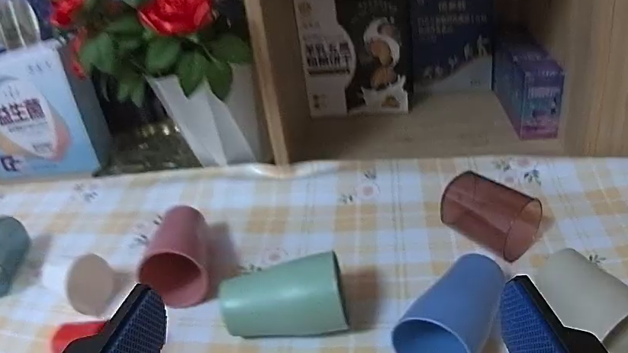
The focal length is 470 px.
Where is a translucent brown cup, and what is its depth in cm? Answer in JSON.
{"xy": [490, 213], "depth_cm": 44.4}
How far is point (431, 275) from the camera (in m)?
0.449
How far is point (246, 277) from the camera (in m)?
0.398
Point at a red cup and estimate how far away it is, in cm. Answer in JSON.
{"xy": [172, 267], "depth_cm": 47.0}
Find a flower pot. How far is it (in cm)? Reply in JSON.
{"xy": [219, 130], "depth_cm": 61.1}
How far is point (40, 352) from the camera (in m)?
0.395
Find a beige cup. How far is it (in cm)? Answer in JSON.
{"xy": [587, 299], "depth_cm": 32.4}
